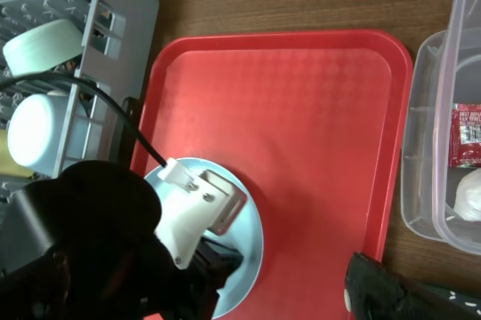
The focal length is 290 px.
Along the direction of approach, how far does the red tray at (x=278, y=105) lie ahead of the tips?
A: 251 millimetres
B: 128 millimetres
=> A
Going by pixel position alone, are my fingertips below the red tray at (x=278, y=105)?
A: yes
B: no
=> A
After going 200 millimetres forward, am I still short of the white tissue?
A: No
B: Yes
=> A
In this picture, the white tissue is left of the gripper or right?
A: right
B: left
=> A
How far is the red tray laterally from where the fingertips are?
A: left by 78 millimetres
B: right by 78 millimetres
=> B
